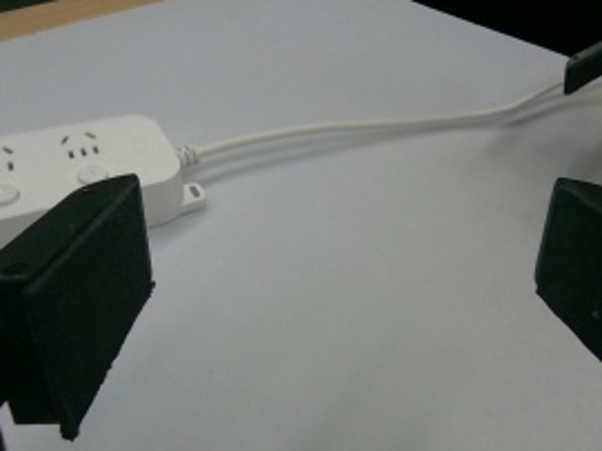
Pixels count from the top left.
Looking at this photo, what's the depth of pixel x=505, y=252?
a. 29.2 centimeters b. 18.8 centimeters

a

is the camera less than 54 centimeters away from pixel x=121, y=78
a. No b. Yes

b

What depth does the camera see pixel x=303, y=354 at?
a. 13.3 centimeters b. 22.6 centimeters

b

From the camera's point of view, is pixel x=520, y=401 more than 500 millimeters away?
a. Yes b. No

b

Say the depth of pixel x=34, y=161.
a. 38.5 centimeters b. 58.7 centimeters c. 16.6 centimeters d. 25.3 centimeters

d

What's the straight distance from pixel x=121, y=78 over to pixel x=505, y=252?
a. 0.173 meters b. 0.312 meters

b

